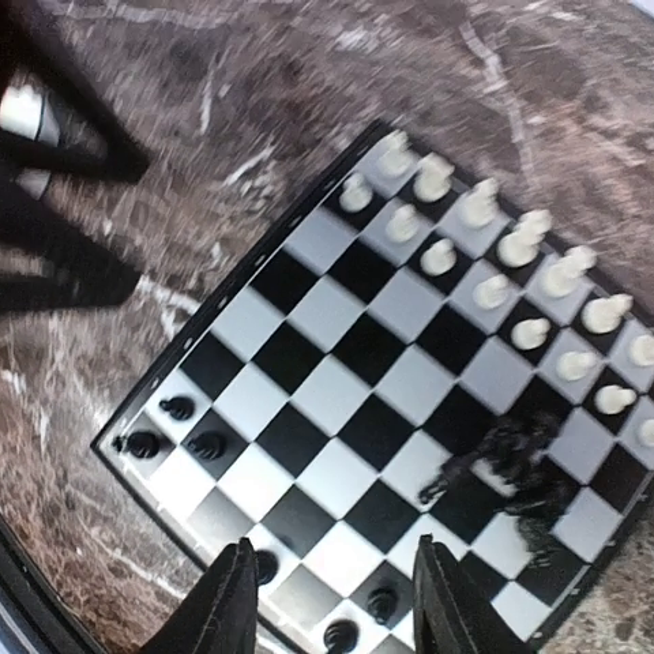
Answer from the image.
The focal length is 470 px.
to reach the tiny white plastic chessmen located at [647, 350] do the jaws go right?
Yes
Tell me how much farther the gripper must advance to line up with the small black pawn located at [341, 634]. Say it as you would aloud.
Six centimetres
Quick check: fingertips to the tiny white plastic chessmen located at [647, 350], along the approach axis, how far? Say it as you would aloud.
Thirteen centimetres
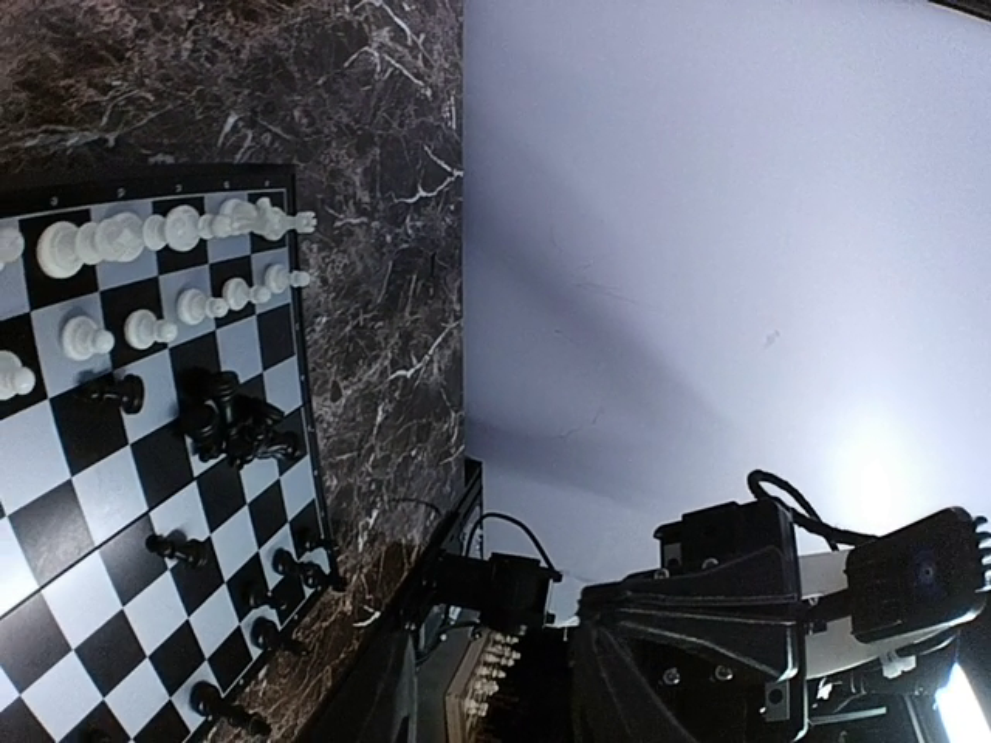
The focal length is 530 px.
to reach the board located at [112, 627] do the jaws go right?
No
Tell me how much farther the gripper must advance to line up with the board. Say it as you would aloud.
Five centimetres
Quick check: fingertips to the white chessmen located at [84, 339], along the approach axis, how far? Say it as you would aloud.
Eight centimetres
